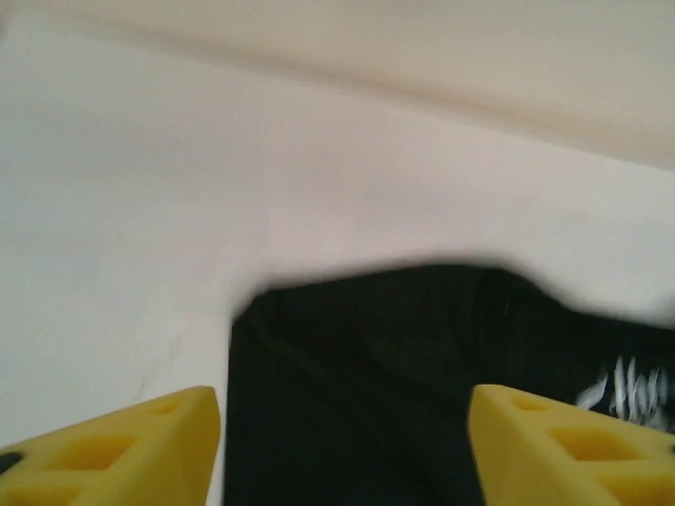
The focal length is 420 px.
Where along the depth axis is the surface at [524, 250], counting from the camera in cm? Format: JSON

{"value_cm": 30.1}

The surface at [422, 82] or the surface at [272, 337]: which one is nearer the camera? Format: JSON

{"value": "surface at [272, 337]"}

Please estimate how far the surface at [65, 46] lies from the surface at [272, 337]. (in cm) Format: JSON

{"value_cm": 27.5}

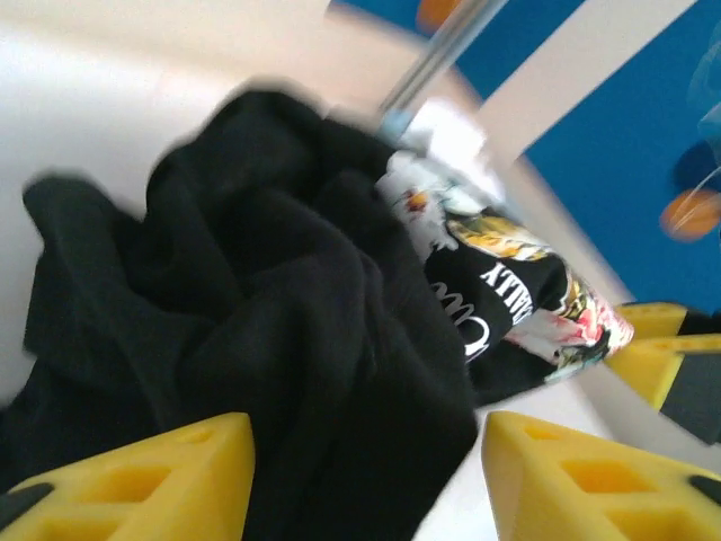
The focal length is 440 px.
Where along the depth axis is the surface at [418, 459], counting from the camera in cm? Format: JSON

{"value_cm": 9.8}

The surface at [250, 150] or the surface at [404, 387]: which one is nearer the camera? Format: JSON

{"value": "surface at [404, 387]"}

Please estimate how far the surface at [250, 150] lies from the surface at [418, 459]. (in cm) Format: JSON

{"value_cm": 10.4}

